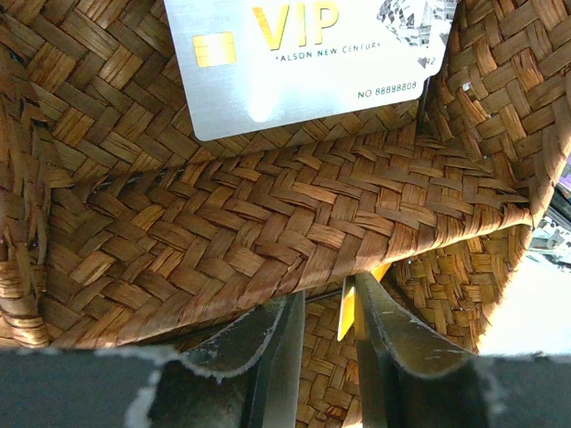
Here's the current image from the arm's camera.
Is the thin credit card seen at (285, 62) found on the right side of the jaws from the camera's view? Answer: no
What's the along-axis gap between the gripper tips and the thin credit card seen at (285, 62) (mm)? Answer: 36 mm
